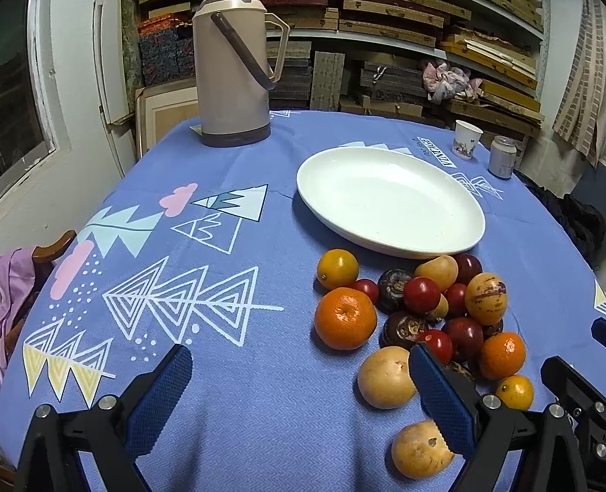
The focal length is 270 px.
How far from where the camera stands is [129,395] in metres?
0.065

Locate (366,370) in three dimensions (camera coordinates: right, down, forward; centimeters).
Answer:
(4.4, 8.3, 16.4)

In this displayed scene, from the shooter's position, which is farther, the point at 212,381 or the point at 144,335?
the point at 144,335

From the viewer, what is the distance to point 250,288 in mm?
246

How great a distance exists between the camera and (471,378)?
159mm

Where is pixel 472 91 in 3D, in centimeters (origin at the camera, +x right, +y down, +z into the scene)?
(94.4, -89.6, 110.3)

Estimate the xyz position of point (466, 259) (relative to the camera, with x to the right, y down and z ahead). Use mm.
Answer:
(167, 11, 236)

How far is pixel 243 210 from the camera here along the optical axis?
1.122 ft

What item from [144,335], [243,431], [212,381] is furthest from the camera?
[144,335]

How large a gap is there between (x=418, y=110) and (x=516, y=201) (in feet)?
3.772

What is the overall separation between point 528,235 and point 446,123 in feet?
4.224

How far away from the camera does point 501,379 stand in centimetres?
15.5

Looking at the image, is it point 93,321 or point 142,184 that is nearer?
point 93,321

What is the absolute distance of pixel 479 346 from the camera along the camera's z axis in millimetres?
171

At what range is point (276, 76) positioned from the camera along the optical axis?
1.598 feet

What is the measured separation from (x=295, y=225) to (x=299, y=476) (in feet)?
0.856

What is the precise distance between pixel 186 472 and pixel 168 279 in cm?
18.5

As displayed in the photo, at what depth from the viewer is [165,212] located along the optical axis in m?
0.339

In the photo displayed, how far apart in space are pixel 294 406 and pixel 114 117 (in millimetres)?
1689

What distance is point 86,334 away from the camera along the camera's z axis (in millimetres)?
189

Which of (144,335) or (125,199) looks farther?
(125,199)

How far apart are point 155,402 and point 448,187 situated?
43.9cm

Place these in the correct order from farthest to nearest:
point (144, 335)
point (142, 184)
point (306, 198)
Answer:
1. point (142, 184)
2. point (306, 198)
3. point (144, 335)
